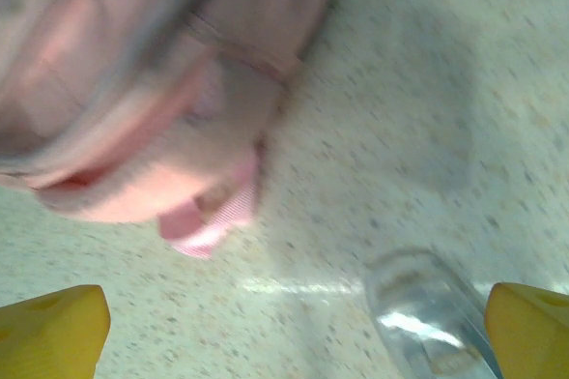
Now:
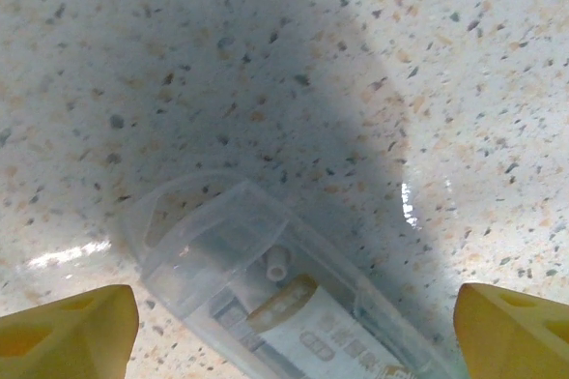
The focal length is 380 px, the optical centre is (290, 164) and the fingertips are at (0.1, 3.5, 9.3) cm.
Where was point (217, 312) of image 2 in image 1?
[408, 353]
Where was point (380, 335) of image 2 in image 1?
out of view
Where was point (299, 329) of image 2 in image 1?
out of view
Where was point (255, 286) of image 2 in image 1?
[438, 345]
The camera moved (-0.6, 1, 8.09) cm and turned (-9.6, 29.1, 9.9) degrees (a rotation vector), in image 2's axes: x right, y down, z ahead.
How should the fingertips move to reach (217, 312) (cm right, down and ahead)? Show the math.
Match in image 1: (408, 353)
Lens distortion: small
With the camera's turn undone = (408, 353) rotated by (9.6, -29.1, -9.9) degrees = (232, 268)
Shift in y = 268 - 312 = -44 px
Pixels from centre = 268 - 164 = 104 px
Depth = (focal length · move down - pixels from centre · move ahead) / shift = (380 · 1 - 104 · 8.09) / (-44) = (380 - 841.36) / (-44) = -461.36 / (-44) = 10.5 cm
Right of the camera = (x - centre x) · depth / focal length = (217 - 290) · 10.5 / 380 = -2.0 cm
Down from the camera = (y - centre y) · depth / focal length = (312 - 164) · 10.5 / 380 = 4.1 cm
From the fingertips = (right, down, depth) - fingertips = (-2.0, 4.1, 10.5) - (0.1, 3.5, 9.3) = (-2.1, 0.6, 1.2) cm
Is that point where the fingertips would close? maybe
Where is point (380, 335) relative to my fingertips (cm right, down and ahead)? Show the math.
Match in image 1: out of view, so can't triangulate
Depth by eye ≈ 10.8 cm
Right of the camera = (x - centre x) · depth / focal length = (380 - 290) · 10.8 / 380 = 2.6 cm
Down from the camera = (y - centre y) · depth / focal length = (335 - 164) · 10.8 / 380 = 4.9 cm
From the fingertips = (right, down, depth) - fingertips = (2.6, 4.9, 10.8) - (0.1, 3.5, 9.3) = (2.5, 1.4, 1.5) cm
Is that point where the fingertips would close? no
